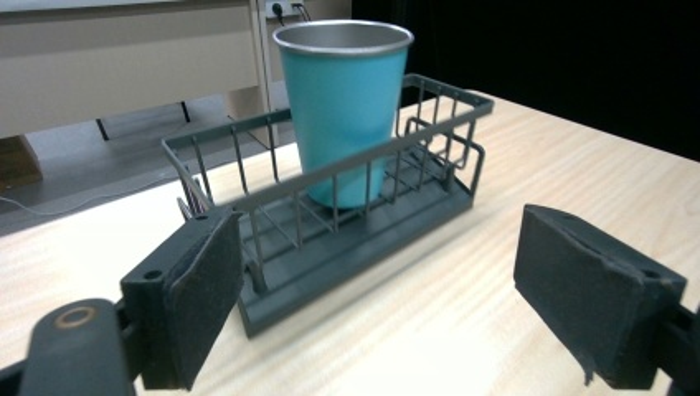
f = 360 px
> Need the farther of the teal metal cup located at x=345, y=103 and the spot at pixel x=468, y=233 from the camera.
The spot at pixel x=468, y=233.
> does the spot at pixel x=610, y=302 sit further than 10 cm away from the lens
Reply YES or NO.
NO.
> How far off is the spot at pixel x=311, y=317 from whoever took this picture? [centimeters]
23.6 cm.
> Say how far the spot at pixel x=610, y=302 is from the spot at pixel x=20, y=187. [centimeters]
207.1 cm.
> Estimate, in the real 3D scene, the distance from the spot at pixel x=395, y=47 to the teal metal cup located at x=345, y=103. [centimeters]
4.1 cm.
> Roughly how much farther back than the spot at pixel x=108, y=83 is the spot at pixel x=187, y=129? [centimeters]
72.7 cm.
